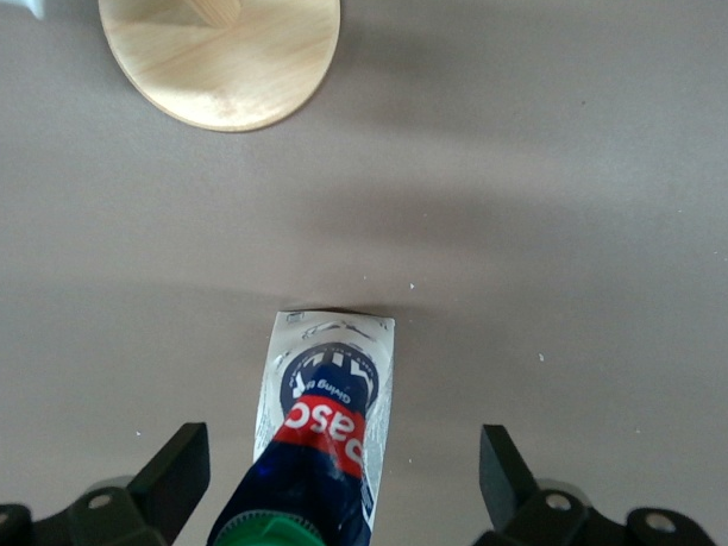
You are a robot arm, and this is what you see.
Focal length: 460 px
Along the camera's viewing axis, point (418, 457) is 321 millimeters out.
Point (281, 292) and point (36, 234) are 150 millimeters apart.
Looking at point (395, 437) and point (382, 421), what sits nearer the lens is point (382, 421).
